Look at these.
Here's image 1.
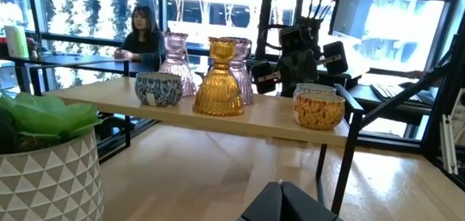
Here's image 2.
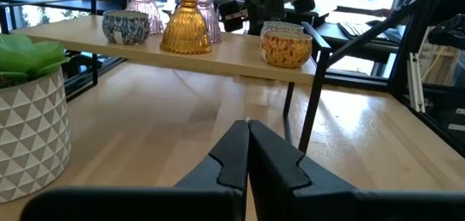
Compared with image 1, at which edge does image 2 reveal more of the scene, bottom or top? bottom
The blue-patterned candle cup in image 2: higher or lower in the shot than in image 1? higher
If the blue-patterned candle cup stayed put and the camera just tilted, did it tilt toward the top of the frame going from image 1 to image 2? no
